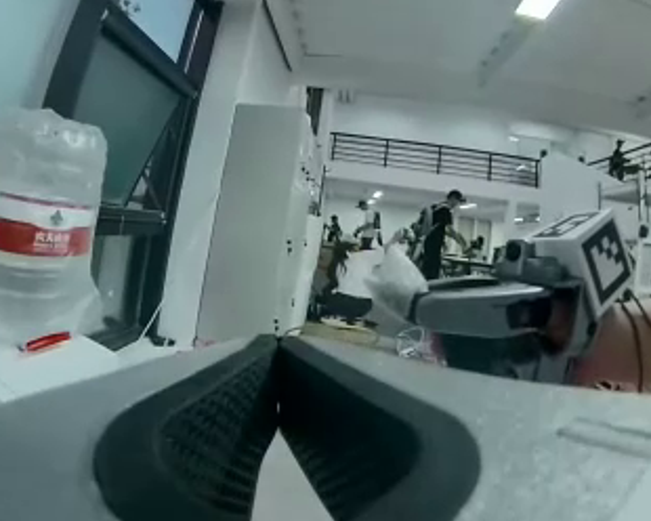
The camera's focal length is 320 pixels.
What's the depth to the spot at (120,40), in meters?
Around 0.933 m

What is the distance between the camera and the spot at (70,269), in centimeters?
Around 48.9 cm

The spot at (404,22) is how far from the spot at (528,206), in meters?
Around 3.624 m

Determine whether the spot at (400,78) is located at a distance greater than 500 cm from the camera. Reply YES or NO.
NO

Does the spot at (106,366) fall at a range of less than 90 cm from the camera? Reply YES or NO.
YES

